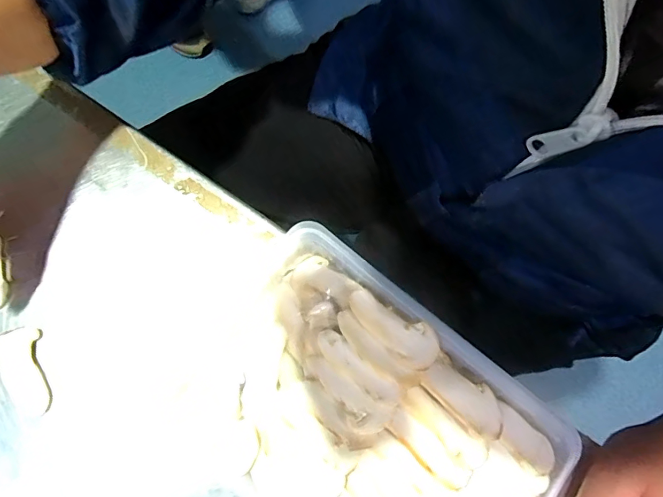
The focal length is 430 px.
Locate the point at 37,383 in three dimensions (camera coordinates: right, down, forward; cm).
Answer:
(-17.9, 8.2, 24.7)

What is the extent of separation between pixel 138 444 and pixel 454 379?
19.4 cm

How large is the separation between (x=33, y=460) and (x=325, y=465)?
175 millimetres

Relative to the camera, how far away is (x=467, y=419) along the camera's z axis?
244mm

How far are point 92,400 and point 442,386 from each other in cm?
21.2

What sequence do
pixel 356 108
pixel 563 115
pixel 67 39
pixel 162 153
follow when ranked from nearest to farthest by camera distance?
pixel 563 115 < pixel 67 39 < pixel 162 153 < pixel 356 108

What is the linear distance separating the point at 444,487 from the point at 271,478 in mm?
92

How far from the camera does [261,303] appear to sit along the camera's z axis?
0.263 m

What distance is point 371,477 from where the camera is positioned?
23.0cm

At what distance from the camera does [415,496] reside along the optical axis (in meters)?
0.229

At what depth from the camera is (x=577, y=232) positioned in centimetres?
20.3

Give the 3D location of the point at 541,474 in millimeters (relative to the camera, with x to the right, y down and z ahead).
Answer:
(115, 125, 246)

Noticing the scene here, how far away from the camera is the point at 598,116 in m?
0.151

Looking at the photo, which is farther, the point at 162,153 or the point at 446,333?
the point at 162,153

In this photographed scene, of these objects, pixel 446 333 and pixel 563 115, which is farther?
pixel 446 333

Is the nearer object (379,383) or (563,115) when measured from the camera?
(563,115)

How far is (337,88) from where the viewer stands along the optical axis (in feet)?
1.359

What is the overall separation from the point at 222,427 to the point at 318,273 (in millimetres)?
107

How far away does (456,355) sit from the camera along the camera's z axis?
26.7 cm

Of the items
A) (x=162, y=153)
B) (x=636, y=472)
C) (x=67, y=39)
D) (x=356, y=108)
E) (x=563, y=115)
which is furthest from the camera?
(x=356, y=108)

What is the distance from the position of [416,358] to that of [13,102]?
322mm

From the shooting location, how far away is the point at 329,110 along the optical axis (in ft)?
1.392

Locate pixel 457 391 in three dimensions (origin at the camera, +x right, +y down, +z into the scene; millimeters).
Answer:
(72, 82, 252)
